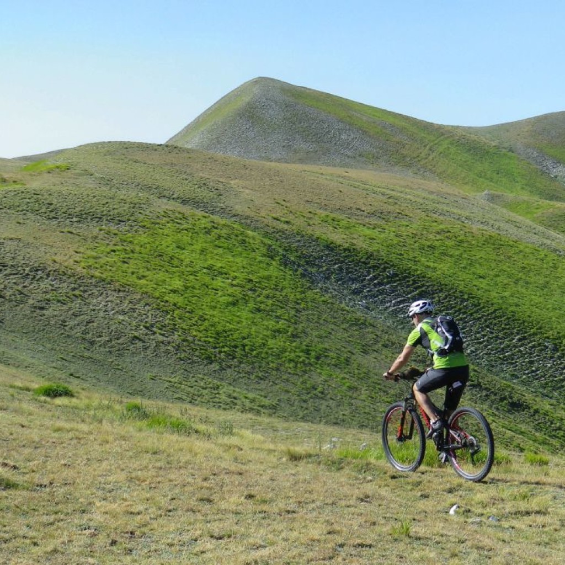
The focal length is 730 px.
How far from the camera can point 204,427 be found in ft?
54.4

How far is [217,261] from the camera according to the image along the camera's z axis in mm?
48156

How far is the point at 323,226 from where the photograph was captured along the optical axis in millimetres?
61188

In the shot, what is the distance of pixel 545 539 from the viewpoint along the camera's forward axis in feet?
27.3

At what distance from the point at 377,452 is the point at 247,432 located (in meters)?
5.00

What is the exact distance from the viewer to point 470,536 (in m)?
8.31

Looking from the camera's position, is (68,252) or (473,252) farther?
(473,252)

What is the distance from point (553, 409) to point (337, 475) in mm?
31787

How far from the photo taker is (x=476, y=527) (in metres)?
8.66

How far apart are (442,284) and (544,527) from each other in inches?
1797

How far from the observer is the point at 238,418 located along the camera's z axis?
23375mm

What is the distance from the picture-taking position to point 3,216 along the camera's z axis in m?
46.1

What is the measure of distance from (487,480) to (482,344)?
36250 millimetres

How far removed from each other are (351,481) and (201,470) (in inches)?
87.3

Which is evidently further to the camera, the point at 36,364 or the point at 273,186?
the point at 273,186

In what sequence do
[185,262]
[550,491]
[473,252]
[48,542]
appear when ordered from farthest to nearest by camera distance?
1. [473,252]
2. [185,262]
3. [550,491]
4. [48,542]

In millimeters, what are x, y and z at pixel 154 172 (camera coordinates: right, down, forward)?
(-12132, -10403, 69125)

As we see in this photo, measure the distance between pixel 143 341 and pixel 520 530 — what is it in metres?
26.5

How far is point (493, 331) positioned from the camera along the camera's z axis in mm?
48250

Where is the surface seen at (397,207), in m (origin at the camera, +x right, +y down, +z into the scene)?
(11.69, -7.60, 73.94)

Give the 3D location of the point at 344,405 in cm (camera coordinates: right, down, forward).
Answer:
(273, 545, 3231)

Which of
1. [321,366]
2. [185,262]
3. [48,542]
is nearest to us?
[48,542]

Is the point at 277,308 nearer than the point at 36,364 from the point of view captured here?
No
